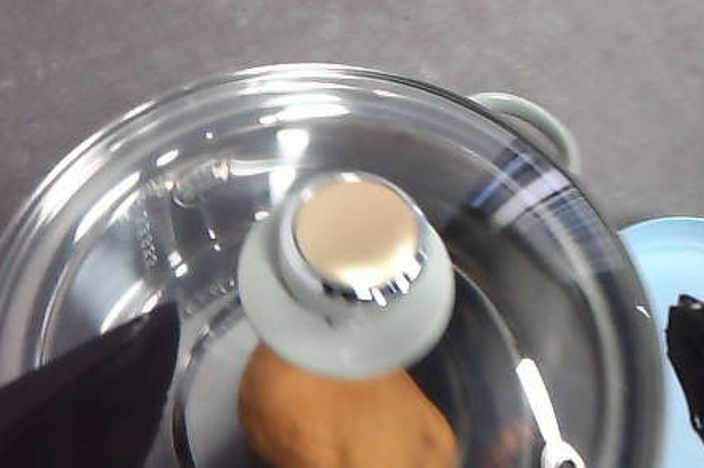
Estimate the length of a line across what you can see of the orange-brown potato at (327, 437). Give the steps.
Real size ≈ 9.0 cm
Edges: (241, 422), (459, 462)
Apparent size = √((459 − 241)² + (462 − 422)²) = 222 px
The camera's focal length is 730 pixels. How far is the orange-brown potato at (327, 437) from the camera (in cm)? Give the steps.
Depth = focal length × real size ÷ apparent size = 730 × 9.0 ÷ 222 = 29.6 cm
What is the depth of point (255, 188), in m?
0.336
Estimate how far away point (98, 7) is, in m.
0.528
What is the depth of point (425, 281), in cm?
24.1
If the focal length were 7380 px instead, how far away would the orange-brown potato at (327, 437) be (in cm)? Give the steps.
Depth = focal length × real size ÷ apparent size = 7380 × 9.0 ÷ 222 = 299.2 cm
